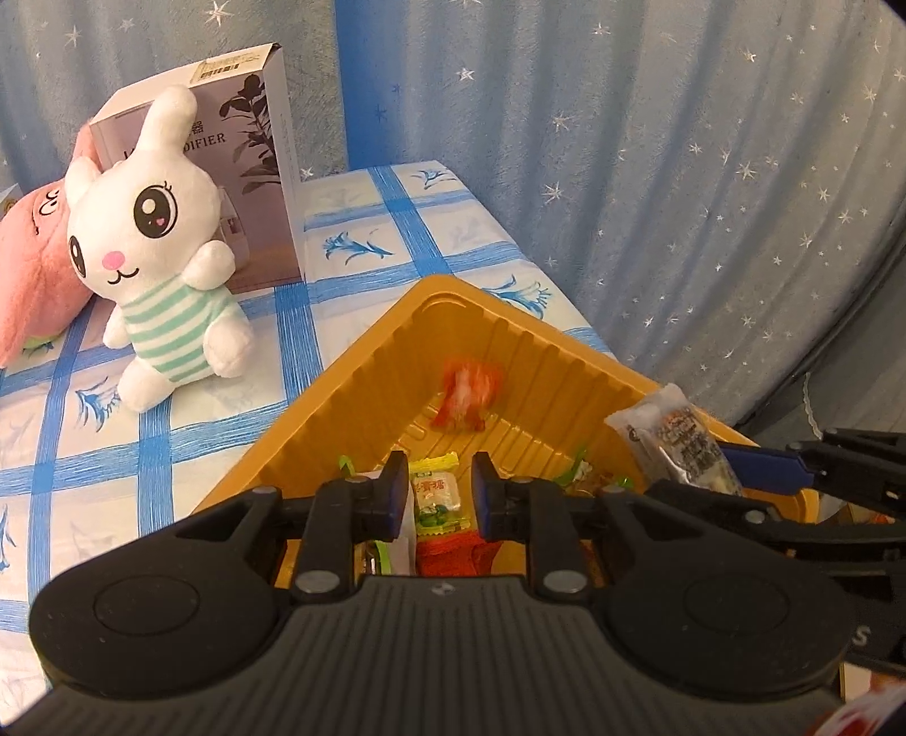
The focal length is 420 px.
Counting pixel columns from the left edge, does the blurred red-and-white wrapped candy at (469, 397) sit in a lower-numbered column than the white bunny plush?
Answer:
no
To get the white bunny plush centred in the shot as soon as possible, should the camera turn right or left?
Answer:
left
